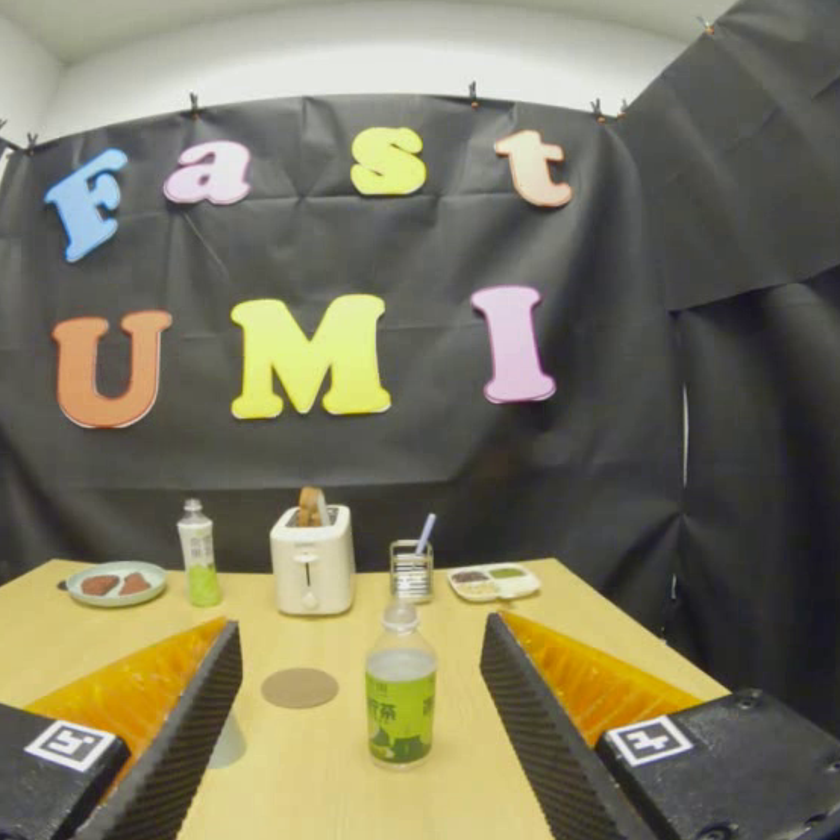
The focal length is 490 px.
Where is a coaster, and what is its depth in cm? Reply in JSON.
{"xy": [300, 687], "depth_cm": 51.5}
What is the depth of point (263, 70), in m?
1.077
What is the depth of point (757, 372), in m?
0.776
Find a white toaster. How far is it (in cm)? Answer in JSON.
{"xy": [313, 560], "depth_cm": 72.9}
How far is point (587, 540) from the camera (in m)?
1.014
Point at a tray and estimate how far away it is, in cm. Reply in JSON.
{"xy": [493, 581], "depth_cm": 79.7}
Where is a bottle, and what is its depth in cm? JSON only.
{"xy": [401, 690], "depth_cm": 34.0}
